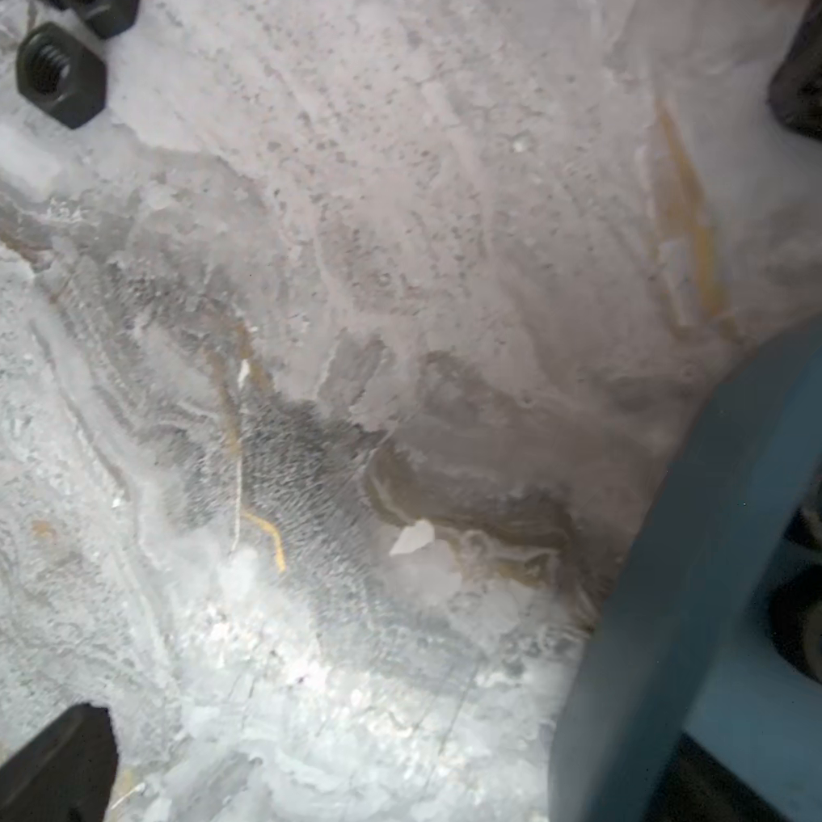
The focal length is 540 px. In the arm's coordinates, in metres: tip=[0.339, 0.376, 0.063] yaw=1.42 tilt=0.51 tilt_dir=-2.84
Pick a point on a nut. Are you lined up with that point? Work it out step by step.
Nut: pixel (58, 63)
Where the gripper would land: (413, 627)
Offset right in the picture ≈ -0.102 m
Offset up in the picture ≈ 0.145 m
Picture right, in the arm's axes = (cos(yaw), sin(yaw)) = (cos(1.42), sin(1.42)) = (0.150, 0.989)
Picture up, in the arm's axes = (-sin(yaw), cos(yaw)) = (-0.989, 0.150)
Move = offset right × picture right + offset up × picture up = -0.102 × (0.150, 0.989) + 0.145 × (-0.989, 0.150) = (-0.159, -0.079) m
Target = tip + move = (0.339, 0.376) + (-0.159, -0.079) = (0.180, 0.297) m
Distance to move = √((-0.159)² + (-0.079)²) = 0.178 m
Lined up (within 0.02 m)? 0.178 ≥ 0.02, so no
